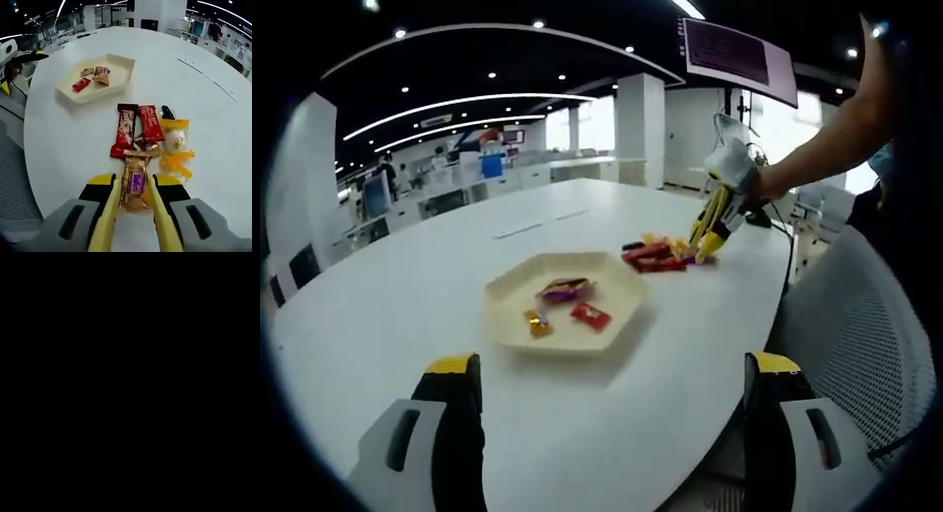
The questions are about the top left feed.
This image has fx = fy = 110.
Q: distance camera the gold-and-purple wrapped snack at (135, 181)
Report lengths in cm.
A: It's 12.4 cm away.
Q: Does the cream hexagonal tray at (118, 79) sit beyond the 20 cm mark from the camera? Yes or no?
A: Yes
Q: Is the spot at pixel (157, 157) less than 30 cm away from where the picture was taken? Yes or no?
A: Yes
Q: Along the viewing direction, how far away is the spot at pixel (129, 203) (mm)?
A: The camera is 114 mm from the spot at pixel (129, 203).
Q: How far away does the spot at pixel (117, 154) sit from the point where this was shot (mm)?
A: About 154 mm.
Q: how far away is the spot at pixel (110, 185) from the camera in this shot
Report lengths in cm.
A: Looks like 7.8 cm.
